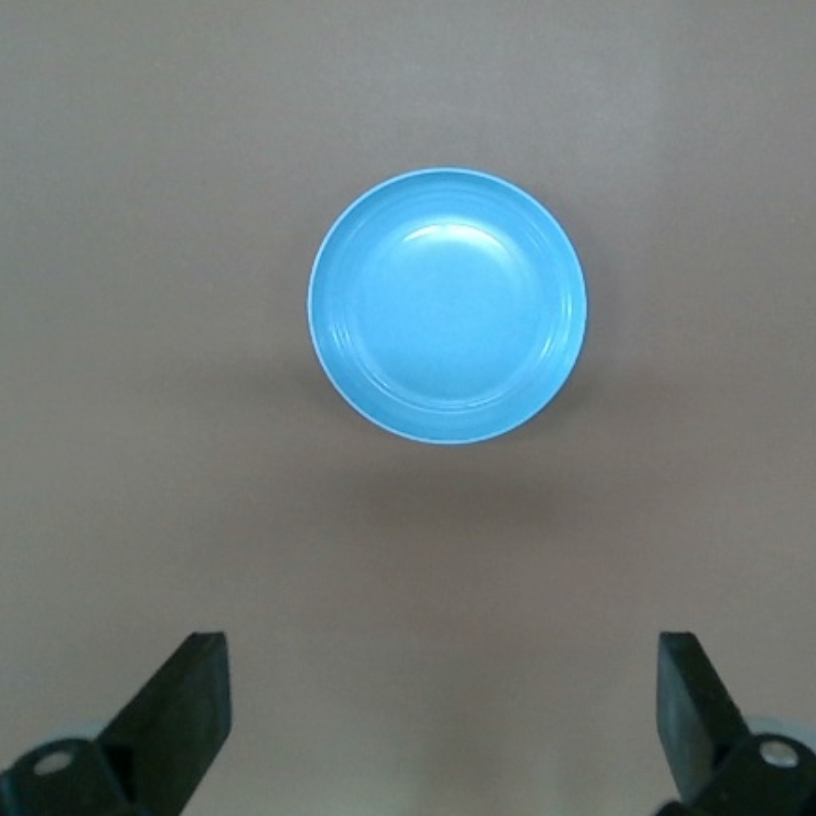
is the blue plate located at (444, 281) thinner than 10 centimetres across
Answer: no
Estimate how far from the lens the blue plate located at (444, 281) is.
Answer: 53.0 centimetres
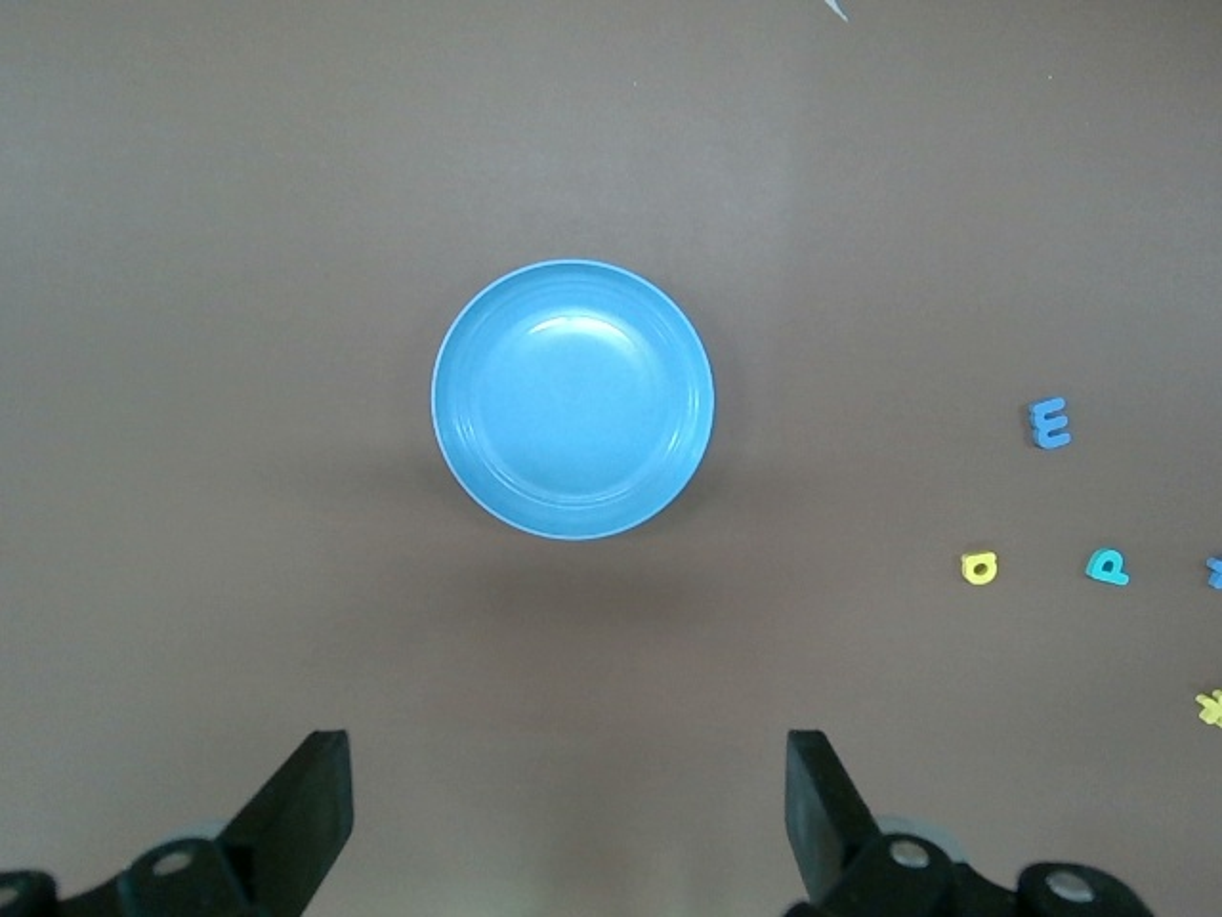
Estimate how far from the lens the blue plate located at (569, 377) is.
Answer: 53.1 centimetres
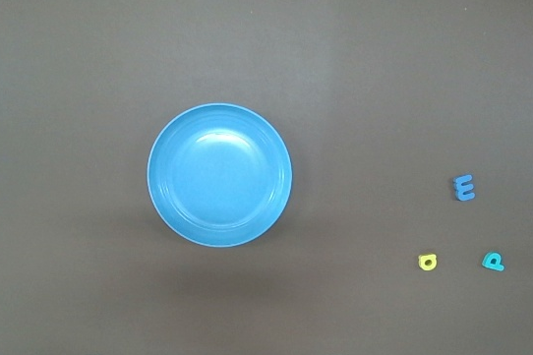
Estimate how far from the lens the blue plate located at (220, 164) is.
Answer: 53.4 centimetres
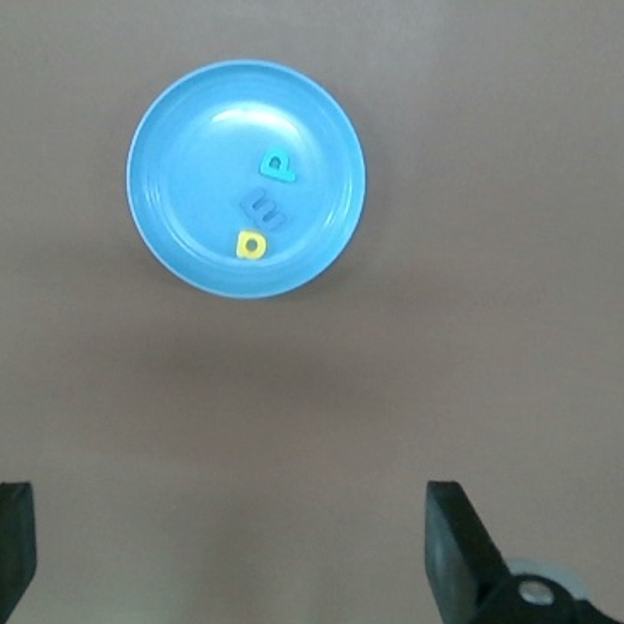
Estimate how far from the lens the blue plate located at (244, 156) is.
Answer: 56.3 centimetres
